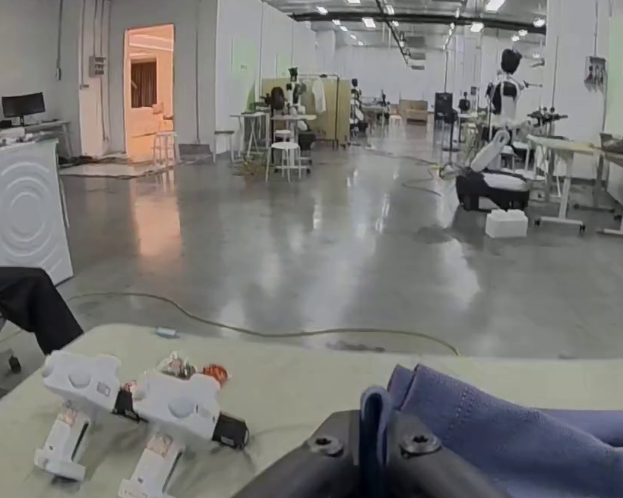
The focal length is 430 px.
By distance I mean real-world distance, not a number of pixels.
direct distance the point at column 444, row 36–the point at column 394, row 327: 5.94 meters.
the point at column 532, row 48 distance from viewpoint: 5.71 meters.
lens-to-point at column 42, row 110 distance: 5.86 meters.
farthest of the point at column 533, row 266 and the point at column 394, row 327: The point at column 533, row 266.
lens-to-point at column 89, row 463 distance: 0.60 meters.
the point at column 289, row 149 → the point at column 533, row 266 length: 3.43 meters.
